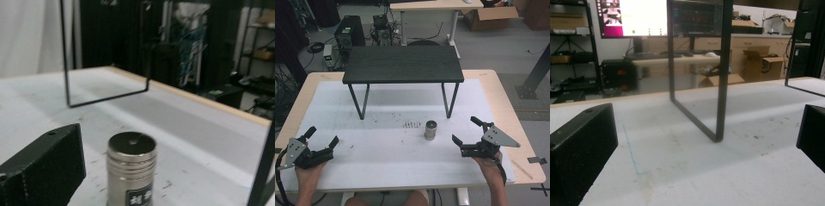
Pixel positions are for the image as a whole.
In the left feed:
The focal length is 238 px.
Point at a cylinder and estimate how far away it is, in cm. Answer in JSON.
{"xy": [130, 180], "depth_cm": 18.5}
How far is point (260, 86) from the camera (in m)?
2.98
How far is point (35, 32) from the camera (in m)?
1.61
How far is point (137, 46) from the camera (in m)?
1.54
